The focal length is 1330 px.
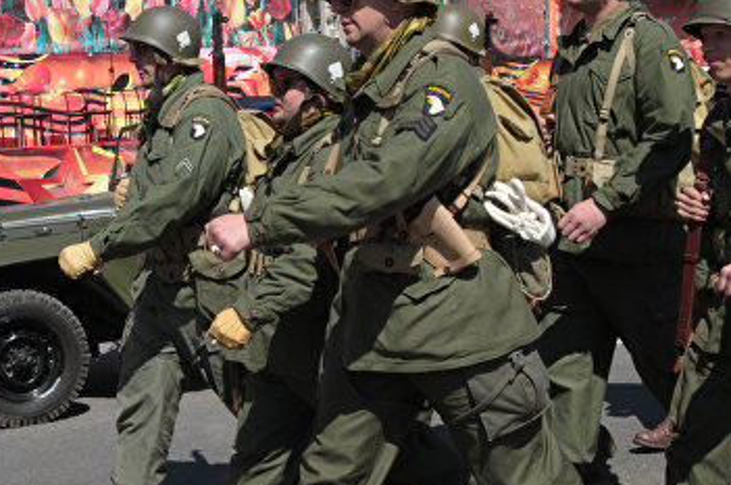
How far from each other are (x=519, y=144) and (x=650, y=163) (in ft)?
2.68

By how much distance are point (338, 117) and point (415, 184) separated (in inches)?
29.7

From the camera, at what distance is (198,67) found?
5.28 meters

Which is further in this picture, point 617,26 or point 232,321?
point 617,26

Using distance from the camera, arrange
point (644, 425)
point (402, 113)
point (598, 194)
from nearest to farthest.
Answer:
point (402, 113), point (598, 194), point (644, 425)

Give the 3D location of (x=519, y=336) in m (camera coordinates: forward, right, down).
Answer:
(3.69, 0.42, 0.26)

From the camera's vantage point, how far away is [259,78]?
22320mm

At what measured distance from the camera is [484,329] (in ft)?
11.9

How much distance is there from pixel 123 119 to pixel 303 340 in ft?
56.2

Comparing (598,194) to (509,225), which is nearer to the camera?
(509,225)

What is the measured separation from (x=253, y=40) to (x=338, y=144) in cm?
2103

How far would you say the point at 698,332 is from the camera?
442 cm

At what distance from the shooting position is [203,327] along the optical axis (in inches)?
193

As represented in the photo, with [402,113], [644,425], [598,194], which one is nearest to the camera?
[402,113]

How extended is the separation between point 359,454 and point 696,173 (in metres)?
1.87

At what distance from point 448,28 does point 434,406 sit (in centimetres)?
157

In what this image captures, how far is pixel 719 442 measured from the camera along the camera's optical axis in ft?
14.2

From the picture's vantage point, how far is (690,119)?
15.7 feet

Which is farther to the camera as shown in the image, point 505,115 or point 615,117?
point 615,117

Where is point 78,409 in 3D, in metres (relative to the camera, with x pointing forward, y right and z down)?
(7.75, -1.67, 0.97)

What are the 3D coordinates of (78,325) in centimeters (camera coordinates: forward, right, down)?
(746, -161, 47)

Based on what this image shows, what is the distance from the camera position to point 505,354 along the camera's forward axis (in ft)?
12.0

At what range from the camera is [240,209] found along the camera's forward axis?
16.1 ft
